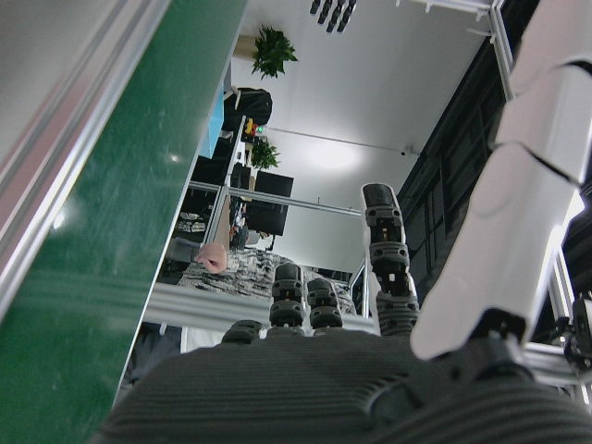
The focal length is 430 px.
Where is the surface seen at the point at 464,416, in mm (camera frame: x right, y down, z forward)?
(28, 33, 73)

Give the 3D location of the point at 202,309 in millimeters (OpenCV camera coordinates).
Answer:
(-163, 144, 734)

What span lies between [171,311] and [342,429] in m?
0.684

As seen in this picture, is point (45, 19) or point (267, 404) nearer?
point (267, 404)

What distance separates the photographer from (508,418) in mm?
70

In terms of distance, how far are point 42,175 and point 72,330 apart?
0.397ft

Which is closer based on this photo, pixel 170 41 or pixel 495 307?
pixel 495 307

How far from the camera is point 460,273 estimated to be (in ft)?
0.289

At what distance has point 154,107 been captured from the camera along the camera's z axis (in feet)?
1.440

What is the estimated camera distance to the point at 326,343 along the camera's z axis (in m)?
0.104

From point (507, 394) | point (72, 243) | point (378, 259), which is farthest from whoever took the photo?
point (72, 243)

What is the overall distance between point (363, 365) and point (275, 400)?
0.069 ft

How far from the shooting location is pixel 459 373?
0.081 m

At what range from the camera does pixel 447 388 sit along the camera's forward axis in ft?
0.272

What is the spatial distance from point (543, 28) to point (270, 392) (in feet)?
0.340

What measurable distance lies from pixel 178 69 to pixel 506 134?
472 millimetres

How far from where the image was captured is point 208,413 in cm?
8.4

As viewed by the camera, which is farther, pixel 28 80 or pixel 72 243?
pixel 28 80

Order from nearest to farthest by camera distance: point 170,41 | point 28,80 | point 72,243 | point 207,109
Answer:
point 72,243, point 170,41, point 28,80, point 207,109

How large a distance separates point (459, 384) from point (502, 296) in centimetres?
1.8

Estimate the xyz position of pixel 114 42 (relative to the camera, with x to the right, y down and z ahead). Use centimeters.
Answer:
(-15.5, -15.5, 36.2)

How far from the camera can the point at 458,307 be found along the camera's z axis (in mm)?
85

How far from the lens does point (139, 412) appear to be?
0.285 feet
